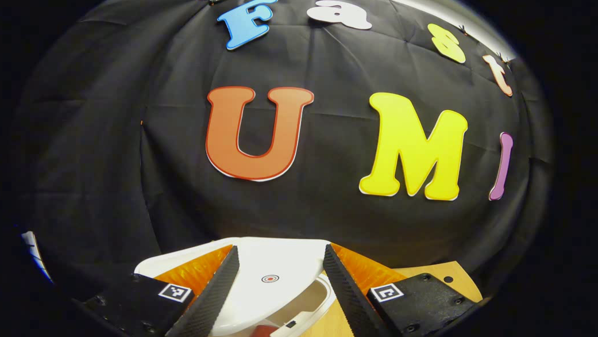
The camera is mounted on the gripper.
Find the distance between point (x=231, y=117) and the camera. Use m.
Approx. 0.439 m

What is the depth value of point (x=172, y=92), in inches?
Approx. 16.5 in

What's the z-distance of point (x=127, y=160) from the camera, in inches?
Approx. 15.3 in

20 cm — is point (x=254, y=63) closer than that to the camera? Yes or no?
No

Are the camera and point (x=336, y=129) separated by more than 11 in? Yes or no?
Yes

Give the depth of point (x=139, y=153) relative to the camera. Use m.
Approx. 0.428 m

